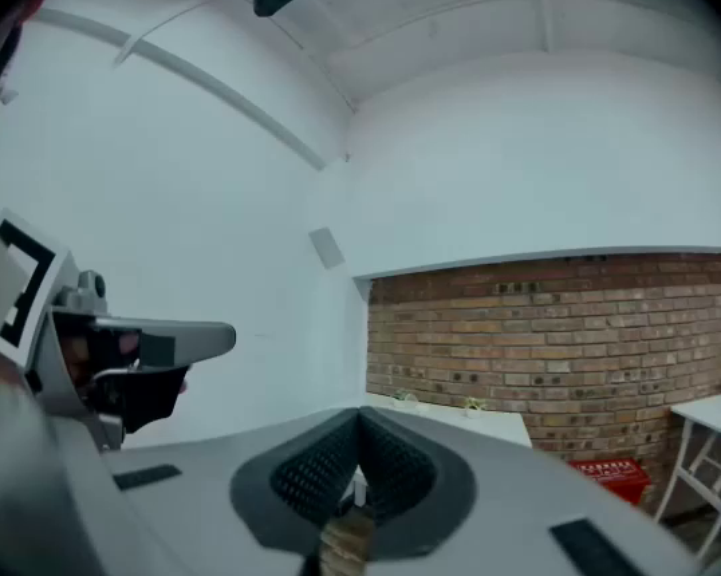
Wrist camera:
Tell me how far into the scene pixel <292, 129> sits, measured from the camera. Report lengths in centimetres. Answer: about 100.8 centimetres
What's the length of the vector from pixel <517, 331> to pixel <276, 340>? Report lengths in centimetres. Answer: about 107.7 centimetres
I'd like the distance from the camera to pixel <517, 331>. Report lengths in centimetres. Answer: about 74.5 centimetres
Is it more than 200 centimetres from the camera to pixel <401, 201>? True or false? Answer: false
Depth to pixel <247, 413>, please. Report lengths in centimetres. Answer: about 66.9 centimetres
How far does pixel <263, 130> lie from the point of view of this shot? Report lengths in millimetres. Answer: about 920 millimetres
